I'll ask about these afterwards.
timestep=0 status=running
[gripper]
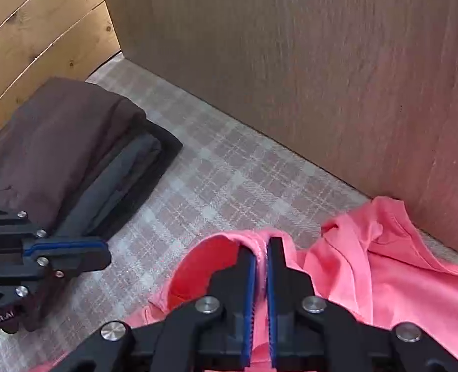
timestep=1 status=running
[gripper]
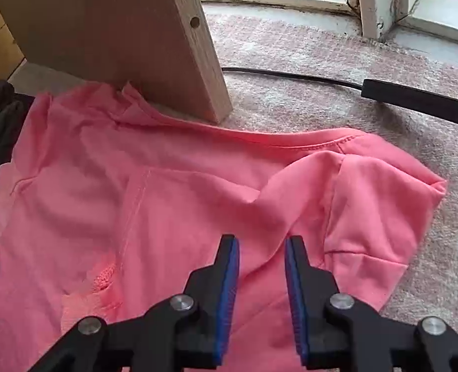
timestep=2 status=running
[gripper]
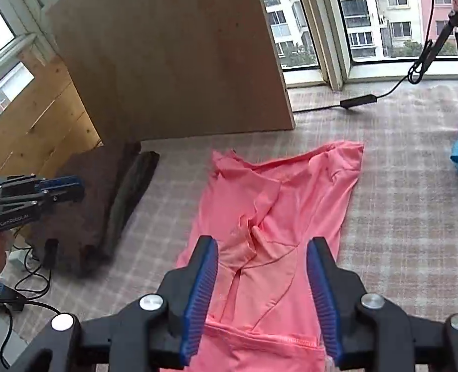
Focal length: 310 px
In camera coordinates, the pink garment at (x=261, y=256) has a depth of 39.6cm.
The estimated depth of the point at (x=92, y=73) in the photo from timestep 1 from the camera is 30.9cm.
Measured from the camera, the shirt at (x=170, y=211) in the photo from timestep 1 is 18.5cm away.
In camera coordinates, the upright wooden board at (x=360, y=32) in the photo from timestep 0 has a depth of 13.1cm.
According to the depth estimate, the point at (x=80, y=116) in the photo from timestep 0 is 27.0cm from the camera.
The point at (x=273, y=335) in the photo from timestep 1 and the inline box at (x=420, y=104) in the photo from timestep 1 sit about 14.4cm from each other.
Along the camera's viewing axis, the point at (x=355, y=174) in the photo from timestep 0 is 21.1cm out.
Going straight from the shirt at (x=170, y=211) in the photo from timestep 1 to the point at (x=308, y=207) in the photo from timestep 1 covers 8.2cm.
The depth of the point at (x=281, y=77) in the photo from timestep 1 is 21.5cm.
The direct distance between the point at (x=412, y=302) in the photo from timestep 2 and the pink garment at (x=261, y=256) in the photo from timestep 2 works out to 20.1cm.
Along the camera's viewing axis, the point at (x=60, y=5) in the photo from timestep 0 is 37.7cm out.
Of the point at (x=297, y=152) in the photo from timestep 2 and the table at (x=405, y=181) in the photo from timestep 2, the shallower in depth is the table at (x=405, y=181) in the photo from timestep 2.
